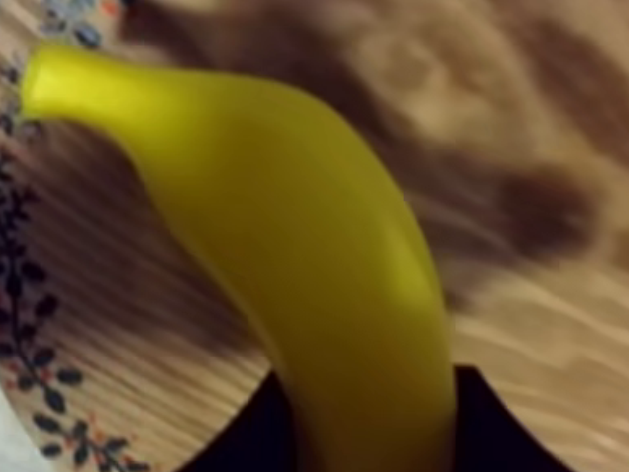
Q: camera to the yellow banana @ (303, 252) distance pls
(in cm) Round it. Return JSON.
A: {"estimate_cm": 11}
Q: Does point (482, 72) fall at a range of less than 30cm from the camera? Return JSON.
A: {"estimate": true}
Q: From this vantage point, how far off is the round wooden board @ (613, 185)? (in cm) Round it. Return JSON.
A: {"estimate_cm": 18}
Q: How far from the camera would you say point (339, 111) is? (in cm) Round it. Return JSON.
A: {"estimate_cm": 16}
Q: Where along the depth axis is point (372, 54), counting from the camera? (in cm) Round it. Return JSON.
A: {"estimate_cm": 15}
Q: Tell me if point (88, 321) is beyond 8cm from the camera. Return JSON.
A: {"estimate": true}
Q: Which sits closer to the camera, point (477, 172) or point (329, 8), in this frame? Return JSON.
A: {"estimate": "point (329, 8)"}
